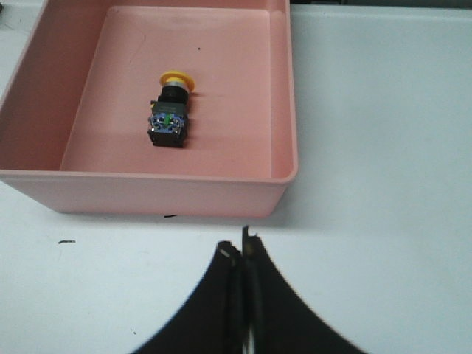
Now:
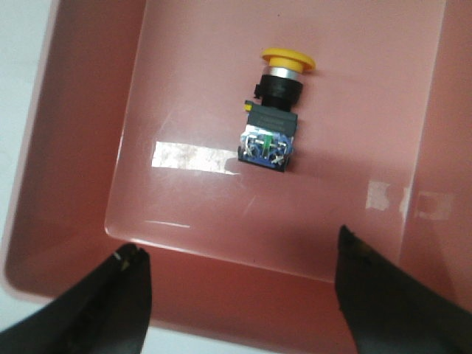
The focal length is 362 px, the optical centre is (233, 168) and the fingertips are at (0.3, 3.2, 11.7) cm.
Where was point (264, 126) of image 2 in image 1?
[164, 111]
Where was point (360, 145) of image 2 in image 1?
[233, 128]
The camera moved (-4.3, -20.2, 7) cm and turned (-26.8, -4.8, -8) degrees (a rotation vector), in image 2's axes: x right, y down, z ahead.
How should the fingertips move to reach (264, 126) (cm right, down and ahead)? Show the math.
Same point in image 1: (164, 111)
Lens distortion: small
With the camera's turn undone = (164, 111) rotated by (26.8, 4.8, 8) degrees = (208, -100)
Parallax in y = -100 − 126 = -226 px
Pixels from centre = -100 − 168 = -268 px
Depth = (focal length × move down − pixels from centre × move ahead) / parallax = (362 × (-20.2) − (-268) × 7) / (-226) = (-7312.4 − (-1876)) / (-226) = -5436.4 / (-226) = 24.1 cm
Right of the camera = (x − centre x) × depth / focal length = (264 − 233) × 24.1 / 362 = 2.1 cm
Down from the camera = (y − centre y) × depth / focal length = (126 − 168) × 24.1 / 362 = -2.8 cm
From the fingertips = (right, down, depth) − fingertips = (2.1, -2.8, 24.1) − (0.3, 3.2, 11.7) = (1.8, -6.0, 12.4) cm
Between the fingers? no
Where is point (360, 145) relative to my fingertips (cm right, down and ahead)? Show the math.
Same point in image 1: (233, 128)
Lens distortion: small
With the camera's turn undone = (233, 128) rotated by (26.8, 4.8, 8) degrees = (287, -65)
Parallax in y = -65 − 145 = -210 px
Pixels from centre = -65 − 168 = -233 px
Depth = (focal length × move down − pixels from centre × move ahead) / parallax = (362 × (-20.2) − (-233) × 7) / (-210) = (-7312.4 − (-1631)) / (-210) = -5681.4 / (-210) = 27.1 cm
Right of the camera = (x − centre x) × depth / focal length = (360 − 233) × 27.1 / 362 = 9.5 cm
Down from the camera = (y − centre y) × depth / focal length = (145 − 168) × 27.1 / 362 = -1.7 cm
From the fingertips = (right, down, depth) − fingertips = (9.5, -1.7, 27.1) − (0.3, 3.2, 11.7) = (9.2, -4.9, 15.4) cm
Between the fingers? no
